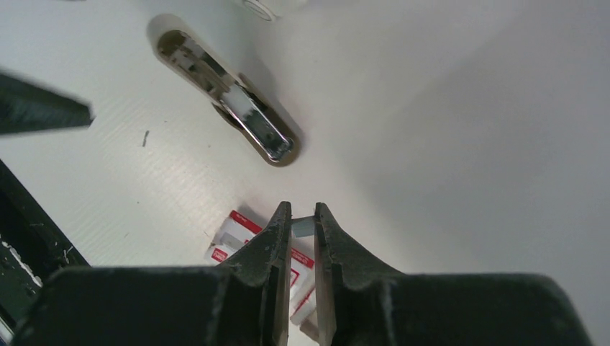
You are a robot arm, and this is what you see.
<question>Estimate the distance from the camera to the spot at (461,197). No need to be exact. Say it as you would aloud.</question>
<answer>Twenty-one centimetres.</answer>
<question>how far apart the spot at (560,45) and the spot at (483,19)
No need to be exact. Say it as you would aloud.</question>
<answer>Five centimetres.</answer>
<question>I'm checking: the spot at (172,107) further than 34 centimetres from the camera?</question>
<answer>No.</answer>
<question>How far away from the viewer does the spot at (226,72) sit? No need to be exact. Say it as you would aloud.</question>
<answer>Eighteen centimetres.</answer>
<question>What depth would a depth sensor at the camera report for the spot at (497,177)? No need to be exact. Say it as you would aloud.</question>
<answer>Twenty centimetres.</answer>
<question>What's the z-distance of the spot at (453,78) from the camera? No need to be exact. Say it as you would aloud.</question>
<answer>Twenty centimetres.</answer>
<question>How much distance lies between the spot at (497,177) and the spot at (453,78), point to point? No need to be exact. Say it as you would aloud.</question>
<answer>Seven centimetres.</answer>
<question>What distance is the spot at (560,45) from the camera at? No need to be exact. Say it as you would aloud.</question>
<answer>Nineteen centimetres.</answer>
